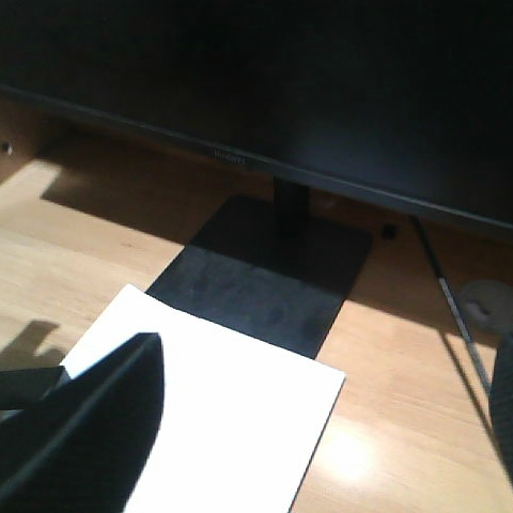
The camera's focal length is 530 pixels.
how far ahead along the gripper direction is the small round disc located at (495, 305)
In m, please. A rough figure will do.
0.34
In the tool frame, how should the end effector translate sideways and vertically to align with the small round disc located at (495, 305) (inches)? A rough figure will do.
right 6 / down 7
